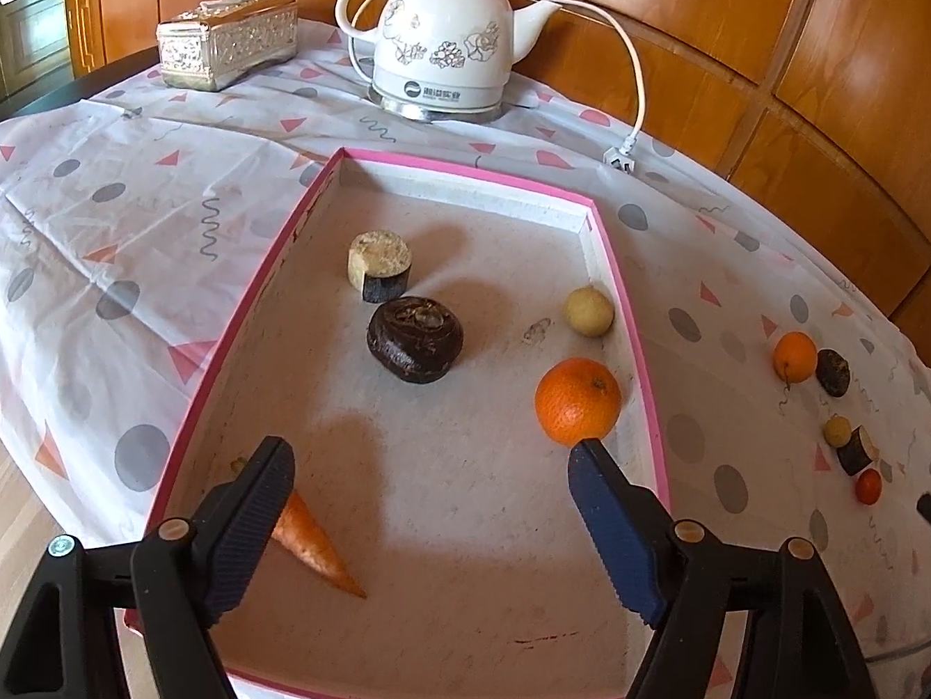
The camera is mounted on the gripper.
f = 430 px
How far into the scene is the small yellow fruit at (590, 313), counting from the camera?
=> Around 219 millimeters
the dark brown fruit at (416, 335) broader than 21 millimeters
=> Yep
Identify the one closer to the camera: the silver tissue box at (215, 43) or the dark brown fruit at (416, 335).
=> The dark brown fruit
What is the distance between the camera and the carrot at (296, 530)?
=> Around 128 millimeters
